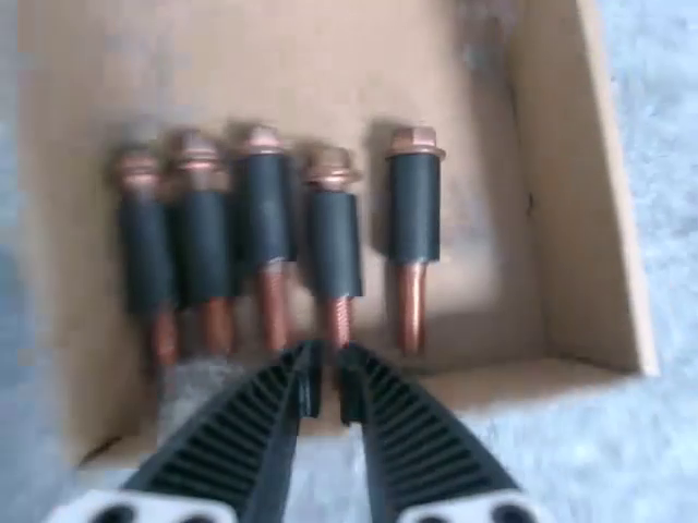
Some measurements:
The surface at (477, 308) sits 6.9 inches from the camera.
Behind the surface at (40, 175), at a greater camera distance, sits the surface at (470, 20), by 1.6 inches.
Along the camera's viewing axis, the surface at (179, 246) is 6.7 inches out.
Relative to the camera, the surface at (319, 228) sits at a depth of 6.6 inches.
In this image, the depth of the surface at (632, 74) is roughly 7.2 inches.
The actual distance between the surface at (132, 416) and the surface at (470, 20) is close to 7.2 inches.
